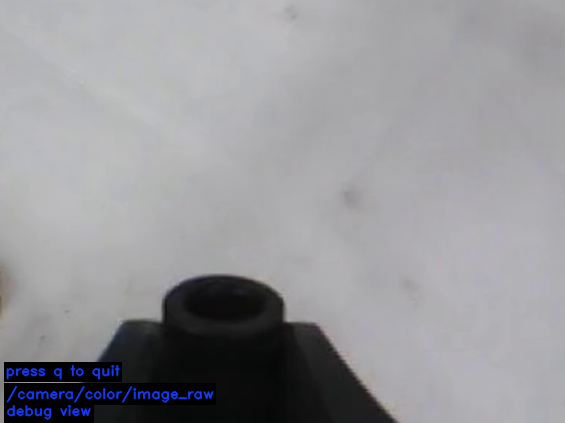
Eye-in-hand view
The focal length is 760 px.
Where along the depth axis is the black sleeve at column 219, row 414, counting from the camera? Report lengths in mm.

104 mm

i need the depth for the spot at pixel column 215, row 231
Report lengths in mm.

434 mm

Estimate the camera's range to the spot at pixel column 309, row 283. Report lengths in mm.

435 mm

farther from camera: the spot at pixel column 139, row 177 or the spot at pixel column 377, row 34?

the spot at pixel column 377, row 34

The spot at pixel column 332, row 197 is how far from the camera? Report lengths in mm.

464 mm

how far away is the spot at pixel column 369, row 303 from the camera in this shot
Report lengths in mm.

440 mm

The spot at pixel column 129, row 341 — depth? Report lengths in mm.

107 mm

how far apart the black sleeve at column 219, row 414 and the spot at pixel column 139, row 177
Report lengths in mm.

343 mm

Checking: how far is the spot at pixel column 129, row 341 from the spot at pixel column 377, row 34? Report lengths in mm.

451 mm

